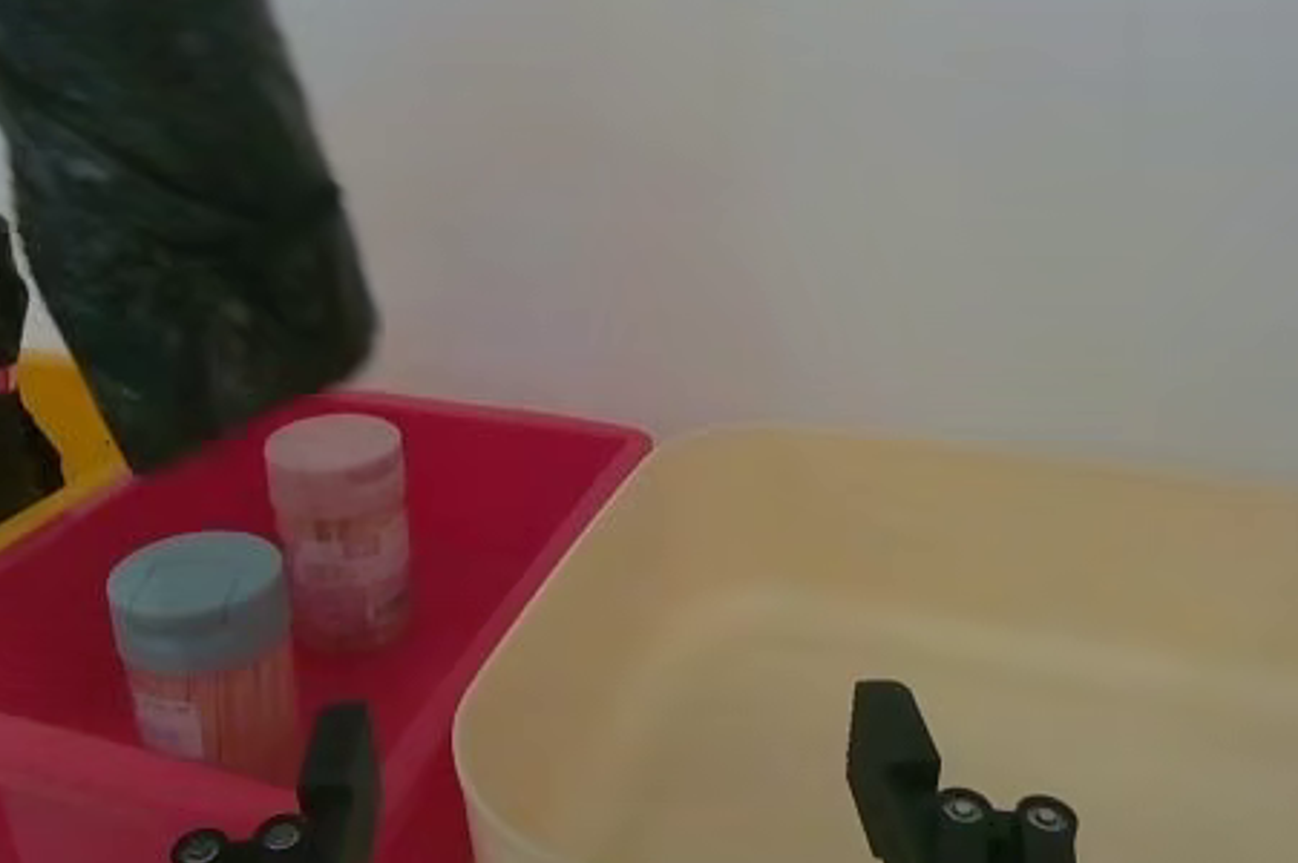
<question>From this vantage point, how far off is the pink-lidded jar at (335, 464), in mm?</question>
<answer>396 mm.</answer>
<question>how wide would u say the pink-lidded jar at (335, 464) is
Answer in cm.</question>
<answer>4.5 cm.</answer>
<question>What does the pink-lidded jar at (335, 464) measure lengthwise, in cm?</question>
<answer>8.7 cm.</answer>
